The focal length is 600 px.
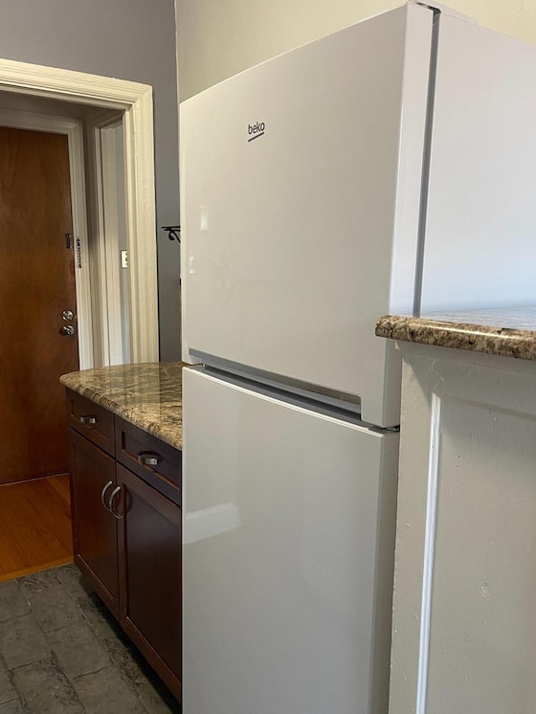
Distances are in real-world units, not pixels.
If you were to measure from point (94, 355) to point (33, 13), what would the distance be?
1.88 m

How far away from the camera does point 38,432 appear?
3627 mm

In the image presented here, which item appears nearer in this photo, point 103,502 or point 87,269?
point 103,502

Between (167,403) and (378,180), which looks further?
(167,403)

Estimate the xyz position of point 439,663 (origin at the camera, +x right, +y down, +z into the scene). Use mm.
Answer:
(218, 390, 758)

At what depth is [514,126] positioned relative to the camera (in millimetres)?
887

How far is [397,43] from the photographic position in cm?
77

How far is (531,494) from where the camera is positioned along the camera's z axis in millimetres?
635

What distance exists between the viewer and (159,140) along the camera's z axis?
2612 millimetres

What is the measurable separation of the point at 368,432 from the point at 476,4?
3.38 ft

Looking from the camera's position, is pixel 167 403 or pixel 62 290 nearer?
pixel 167 403

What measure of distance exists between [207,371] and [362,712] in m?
0.69

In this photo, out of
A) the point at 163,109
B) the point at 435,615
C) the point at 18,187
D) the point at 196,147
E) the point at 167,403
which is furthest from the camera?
the point at 18,187

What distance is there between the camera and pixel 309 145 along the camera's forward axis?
91 cm

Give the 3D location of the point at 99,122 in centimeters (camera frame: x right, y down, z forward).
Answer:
(-90, -125, 326)

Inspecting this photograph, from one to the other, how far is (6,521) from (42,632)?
1052 mm

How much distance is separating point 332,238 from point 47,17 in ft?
6.60

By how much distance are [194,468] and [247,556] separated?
0.25 meters

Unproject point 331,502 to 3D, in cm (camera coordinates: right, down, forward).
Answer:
(10, 22, 92)

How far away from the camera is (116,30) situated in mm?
2446

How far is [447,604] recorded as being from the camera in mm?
744

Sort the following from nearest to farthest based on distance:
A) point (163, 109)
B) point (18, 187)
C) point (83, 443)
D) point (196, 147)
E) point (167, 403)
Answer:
1. point (196, 147)
2. point (167, 403)
3. point (83, 443)
4. point (163, 109)
5. point (18, 187)

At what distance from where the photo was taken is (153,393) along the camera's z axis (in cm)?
201
